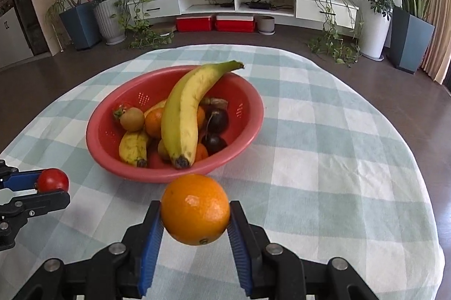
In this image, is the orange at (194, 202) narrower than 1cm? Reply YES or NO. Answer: NO.
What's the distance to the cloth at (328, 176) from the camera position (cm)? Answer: Roughly 21.4cm.
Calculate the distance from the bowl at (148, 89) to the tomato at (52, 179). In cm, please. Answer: Roughly 18.6cm.
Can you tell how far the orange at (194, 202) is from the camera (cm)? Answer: Roughly 10.1cm.
